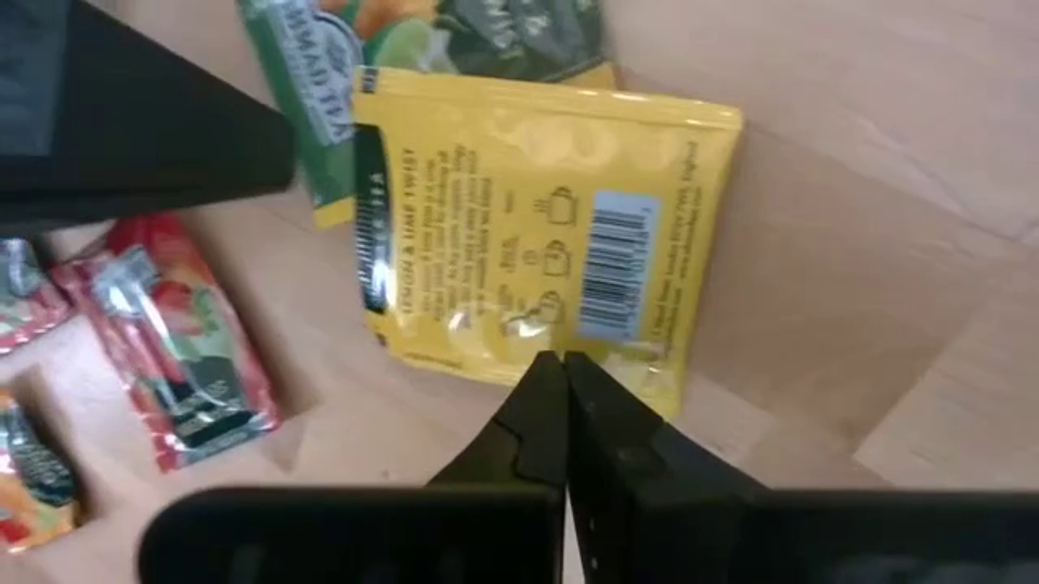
Input: Grasp planning: width of the yellow sachet near (x=539, y=187), in centimeters?
Output: 7.3 cm
Input: Estimate the camera's range to the red sachet near (x=138, y=283). Give it in centimeters.
Output: 15.5 cm
Input: the depth at the yellow sachet near (x=539, y=187), in centimeters?
Output: 10.1 cm
